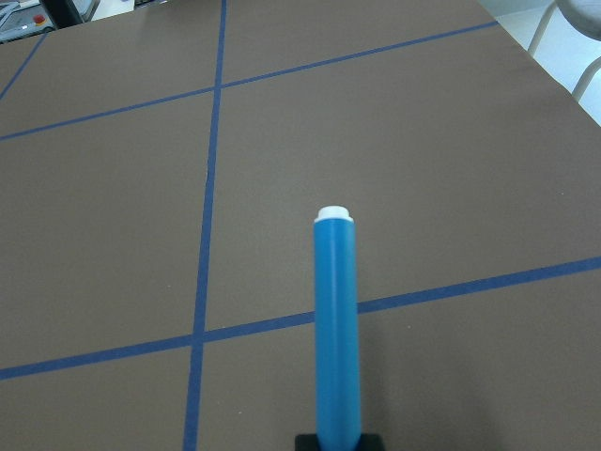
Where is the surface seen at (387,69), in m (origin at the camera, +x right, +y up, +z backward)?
(0.114, 0.204, -0.571)

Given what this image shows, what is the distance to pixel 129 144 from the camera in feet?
1.883

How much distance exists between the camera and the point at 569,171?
398 millimetres

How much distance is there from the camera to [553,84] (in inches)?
19.12

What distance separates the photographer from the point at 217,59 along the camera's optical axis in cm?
68.4

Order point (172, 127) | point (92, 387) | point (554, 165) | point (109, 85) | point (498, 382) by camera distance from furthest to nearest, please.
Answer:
point (109, 85) → point (172, 127) → point (554, 165) → point (92, 387) → point (498, 382)

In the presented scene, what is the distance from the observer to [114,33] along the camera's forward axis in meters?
0.844

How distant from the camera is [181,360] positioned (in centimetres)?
34.9

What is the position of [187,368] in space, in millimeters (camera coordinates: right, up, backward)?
(-90, -115, -343)

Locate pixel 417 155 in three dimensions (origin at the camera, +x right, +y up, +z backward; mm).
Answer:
(122, 71, -452)

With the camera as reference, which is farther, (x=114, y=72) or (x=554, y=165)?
(x=114, y=72)

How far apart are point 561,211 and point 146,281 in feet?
1.237

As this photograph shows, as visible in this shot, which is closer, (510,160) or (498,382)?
(498,382)

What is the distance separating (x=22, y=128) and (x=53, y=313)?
0.395m

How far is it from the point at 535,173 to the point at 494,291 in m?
0.141

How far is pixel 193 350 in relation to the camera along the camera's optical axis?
353 mm

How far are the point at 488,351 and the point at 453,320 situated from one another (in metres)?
0.032

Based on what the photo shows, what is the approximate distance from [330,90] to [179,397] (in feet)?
1.334

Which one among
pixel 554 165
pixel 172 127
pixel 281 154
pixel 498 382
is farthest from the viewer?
pixel 172 127

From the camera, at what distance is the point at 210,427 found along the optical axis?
30.9 centimetres

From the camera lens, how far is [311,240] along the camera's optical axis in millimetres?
406

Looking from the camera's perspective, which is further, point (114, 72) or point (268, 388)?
point (114, 72)

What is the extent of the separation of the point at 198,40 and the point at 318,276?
0.693 metres
